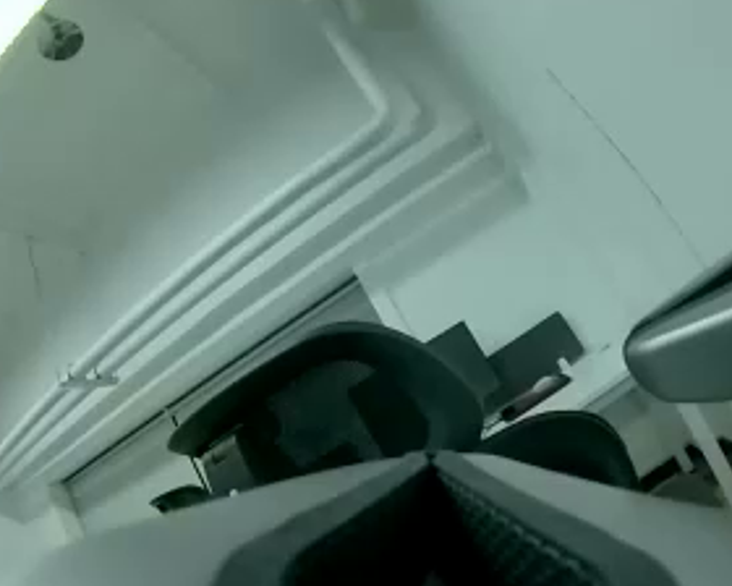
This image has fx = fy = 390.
depth of the chair at (346, 396)	0.34 meters
estimated 3D distance, the surface at (294, 270) to the chair at (346, 396)	1.89 meters
the surface at (294, 270) distance from lens	2.18 meters
